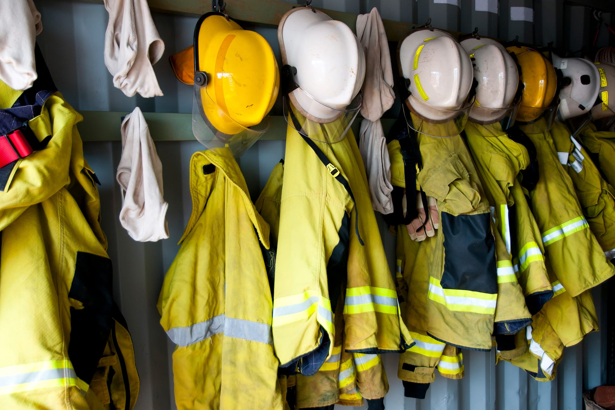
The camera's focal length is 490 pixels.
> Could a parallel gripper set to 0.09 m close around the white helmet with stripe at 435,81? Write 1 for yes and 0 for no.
0
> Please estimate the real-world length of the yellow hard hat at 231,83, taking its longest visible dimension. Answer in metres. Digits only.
0.35
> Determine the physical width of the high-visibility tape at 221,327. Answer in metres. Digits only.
0.04
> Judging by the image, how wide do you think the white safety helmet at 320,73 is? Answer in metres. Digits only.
0.22
